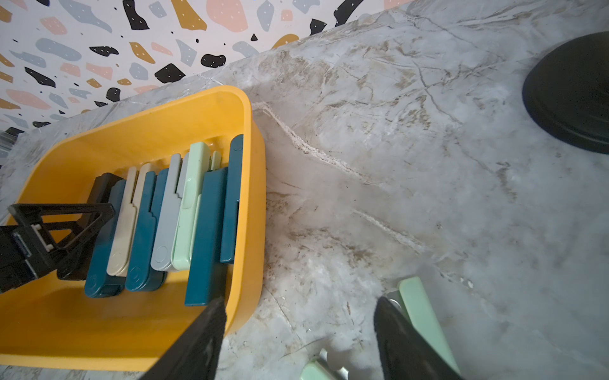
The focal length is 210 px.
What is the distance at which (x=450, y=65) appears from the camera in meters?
0.244

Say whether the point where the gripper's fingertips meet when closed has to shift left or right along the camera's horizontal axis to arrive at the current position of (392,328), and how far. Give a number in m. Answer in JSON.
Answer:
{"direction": "right", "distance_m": 0.033}

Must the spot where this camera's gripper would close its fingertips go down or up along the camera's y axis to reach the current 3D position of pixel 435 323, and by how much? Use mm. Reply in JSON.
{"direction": "down", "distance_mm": 37}

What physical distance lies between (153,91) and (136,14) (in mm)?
121

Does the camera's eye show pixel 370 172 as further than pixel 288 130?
No

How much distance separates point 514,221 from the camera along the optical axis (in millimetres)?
175

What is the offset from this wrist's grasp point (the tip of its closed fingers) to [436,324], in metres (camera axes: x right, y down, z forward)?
(0.094, 0.037, 0.052)

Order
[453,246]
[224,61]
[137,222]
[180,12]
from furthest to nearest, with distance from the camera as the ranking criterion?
1. [224,61]
2. [180,12]
3. [137,222]
4. [453,246]

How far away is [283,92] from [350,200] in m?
0.183

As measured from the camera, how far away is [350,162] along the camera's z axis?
238 mm

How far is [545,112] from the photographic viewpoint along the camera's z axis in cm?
18.8

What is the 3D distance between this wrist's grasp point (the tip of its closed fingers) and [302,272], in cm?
12.0

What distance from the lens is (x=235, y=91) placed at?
8.94 inches

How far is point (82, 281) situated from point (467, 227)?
18.08 inches

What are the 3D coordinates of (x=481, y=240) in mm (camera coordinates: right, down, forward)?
(151, 40, 177)

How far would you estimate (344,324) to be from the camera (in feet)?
0.609

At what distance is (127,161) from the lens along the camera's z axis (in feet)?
1.101

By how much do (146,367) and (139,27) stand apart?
439mm

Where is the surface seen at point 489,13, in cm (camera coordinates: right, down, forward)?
(22.6, -19.5, 25.3)

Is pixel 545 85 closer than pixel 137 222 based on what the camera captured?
Yes

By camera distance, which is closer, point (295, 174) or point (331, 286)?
point (331, 286)

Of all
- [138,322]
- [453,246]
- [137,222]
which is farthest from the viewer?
[137,222]

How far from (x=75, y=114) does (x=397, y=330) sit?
73.1cm

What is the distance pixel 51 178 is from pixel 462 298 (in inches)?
20.43

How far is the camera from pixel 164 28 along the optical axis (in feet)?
1.142

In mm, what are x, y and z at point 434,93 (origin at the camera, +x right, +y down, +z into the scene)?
(150, -100, 238)

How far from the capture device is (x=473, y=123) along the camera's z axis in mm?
213
